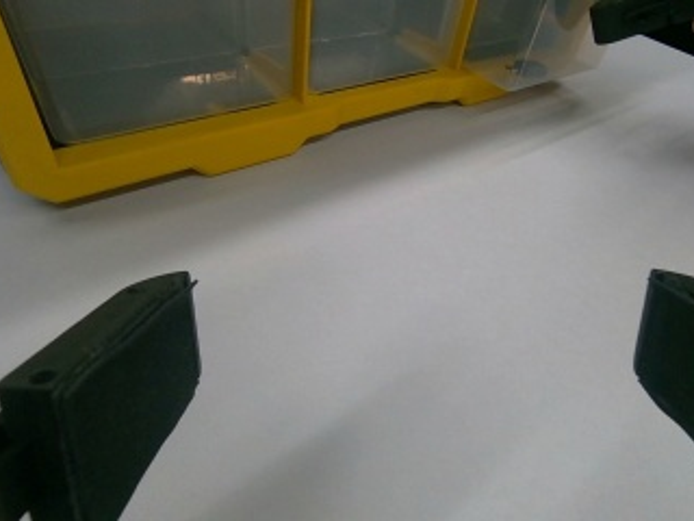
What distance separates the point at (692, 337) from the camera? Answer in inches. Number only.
3.0
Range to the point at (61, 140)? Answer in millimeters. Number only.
195
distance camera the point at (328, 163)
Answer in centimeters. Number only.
26.1
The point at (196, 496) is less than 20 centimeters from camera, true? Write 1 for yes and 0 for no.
1
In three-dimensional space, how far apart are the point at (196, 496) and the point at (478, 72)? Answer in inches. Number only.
11.2
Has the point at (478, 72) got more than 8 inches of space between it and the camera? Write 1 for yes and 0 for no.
1
